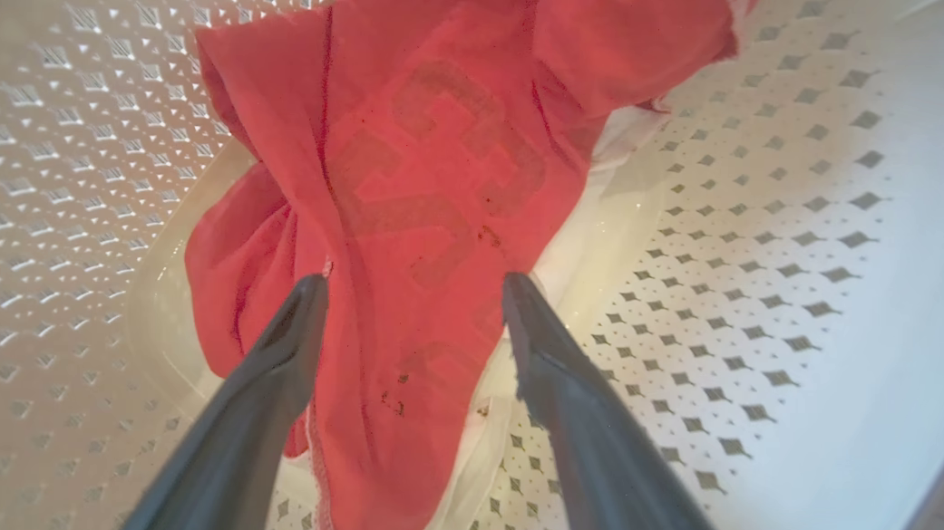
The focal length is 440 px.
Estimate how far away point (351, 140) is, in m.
0.177
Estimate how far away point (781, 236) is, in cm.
15.1
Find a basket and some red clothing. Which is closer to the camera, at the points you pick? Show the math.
Basket: pixel (758, 284), depth: about 15.2 cm
Red clothing: pixel (432, 156), depth: about 17.8 cm
Compare the depths: 15.2 < 17.8
Answer: basket
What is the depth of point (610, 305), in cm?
20.7
